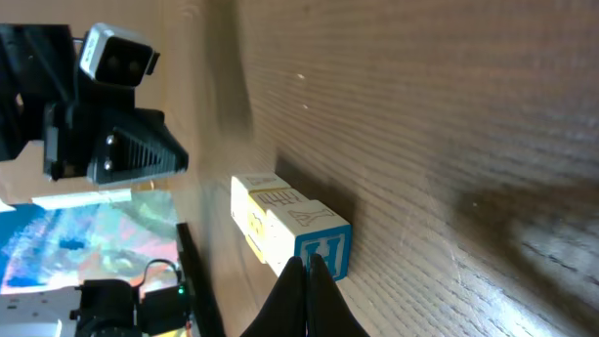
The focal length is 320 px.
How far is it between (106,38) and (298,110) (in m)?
0.17

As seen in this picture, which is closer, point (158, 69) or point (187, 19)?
point (187, 19)

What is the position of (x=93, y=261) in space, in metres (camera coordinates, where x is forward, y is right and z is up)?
(0.963, -0.630, -0.284)

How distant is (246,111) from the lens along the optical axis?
10.56 inches

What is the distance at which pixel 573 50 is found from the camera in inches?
2.74

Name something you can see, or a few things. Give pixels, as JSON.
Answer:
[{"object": "blue panel", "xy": [321, 252]}]

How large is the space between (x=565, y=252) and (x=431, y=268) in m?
0.04

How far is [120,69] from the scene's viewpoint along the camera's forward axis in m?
0.26

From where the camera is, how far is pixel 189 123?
1.794ft

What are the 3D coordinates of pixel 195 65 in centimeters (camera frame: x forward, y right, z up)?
(45.5, -15.0, 14.8)

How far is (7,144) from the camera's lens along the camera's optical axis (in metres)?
0.28

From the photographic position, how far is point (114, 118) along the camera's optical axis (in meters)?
0.25

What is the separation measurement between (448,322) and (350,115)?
0.09 meters

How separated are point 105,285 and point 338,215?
44.6cm

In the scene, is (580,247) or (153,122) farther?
(153,122)

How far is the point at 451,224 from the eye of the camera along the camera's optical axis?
100 millimetres

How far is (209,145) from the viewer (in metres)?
0.41

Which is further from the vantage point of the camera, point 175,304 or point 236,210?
point 175,304
